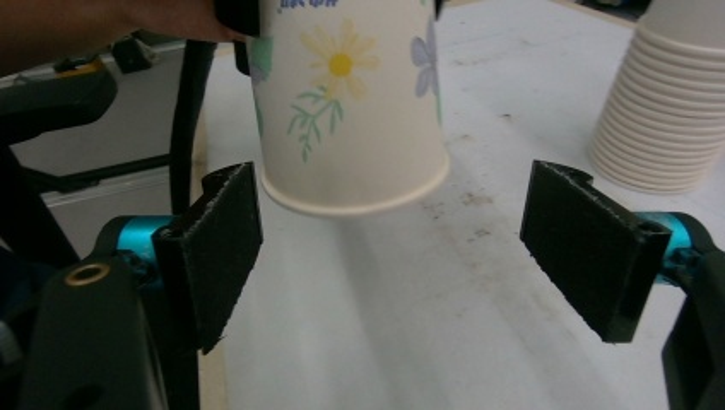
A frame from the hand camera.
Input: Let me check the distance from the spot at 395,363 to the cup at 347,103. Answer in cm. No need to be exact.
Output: 13 centimetres
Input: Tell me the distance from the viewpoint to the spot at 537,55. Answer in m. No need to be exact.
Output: 0.41 metres
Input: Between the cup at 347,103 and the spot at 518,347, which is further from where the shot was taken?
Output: the spot at 518,347
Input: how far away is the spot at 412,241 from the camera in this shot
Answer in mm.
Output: 233 millimetres
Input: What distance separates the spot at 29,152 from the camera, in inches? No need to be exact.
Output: 61 inches
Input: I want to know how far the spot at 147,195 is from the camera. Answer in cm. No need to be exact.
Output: 131 centimetres
